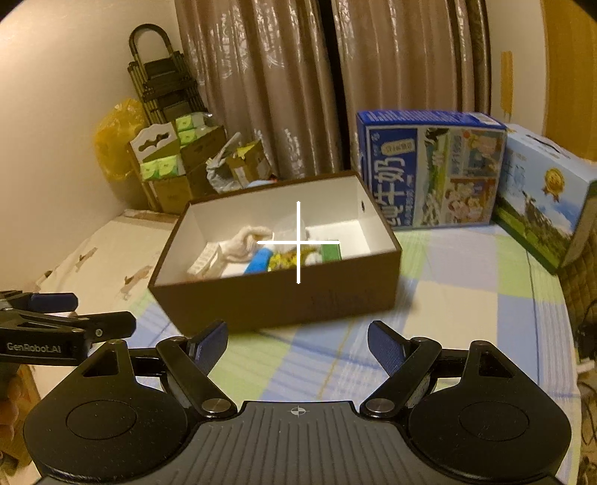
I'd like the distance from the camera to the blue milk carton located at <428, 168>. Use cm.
43.7 cm
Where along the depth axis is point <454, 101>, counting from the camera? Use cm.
101.0 cm
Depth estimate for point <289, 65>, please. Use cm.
133.6 cm
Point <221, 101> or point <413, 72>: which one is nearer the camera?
point <413, 72>
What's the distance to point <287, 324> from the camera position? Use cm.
40.1 cm
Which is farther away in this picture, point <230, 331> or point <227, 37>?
point <227, 37>
